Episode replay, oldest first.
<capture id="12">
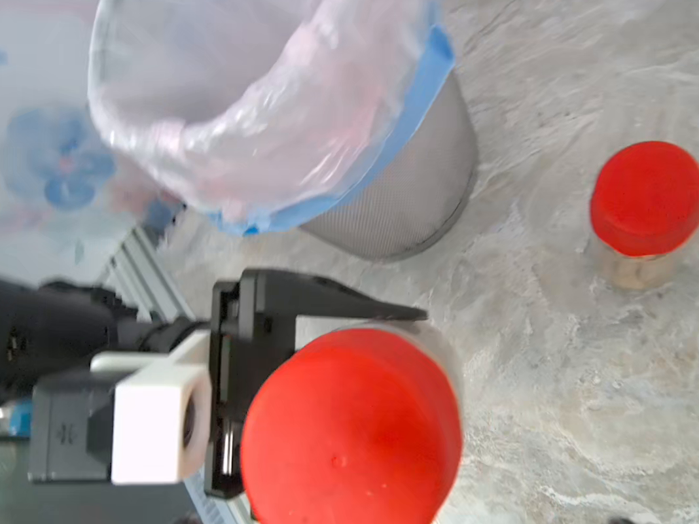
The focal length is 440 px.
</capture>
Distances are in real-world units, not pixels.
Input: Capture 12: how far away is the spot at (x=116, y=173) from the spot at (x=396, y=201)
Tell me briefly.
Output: Estimated: 20.2 inches.
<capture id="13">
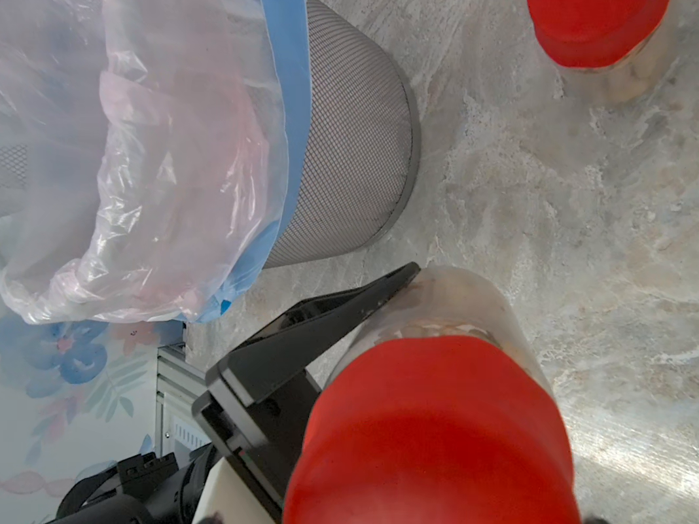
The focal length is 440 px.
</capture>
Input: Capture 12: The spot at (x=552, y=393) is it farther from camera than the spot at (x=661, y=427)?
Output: yes
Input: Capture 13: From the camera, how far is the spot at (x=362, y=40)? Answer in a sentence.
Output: The depth is 15.9 inches.
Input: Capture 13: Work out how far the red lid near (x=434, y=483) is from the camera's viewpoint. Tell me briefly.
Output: Approximately 3.1 inches.
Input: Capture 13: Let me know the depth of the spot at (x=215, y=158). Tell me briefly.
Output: Around 9.6 inches.
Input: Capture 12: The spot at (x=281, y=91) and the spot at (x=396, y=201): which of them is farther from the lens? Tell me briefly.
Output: Looks like the spot at (x=396, y=201).
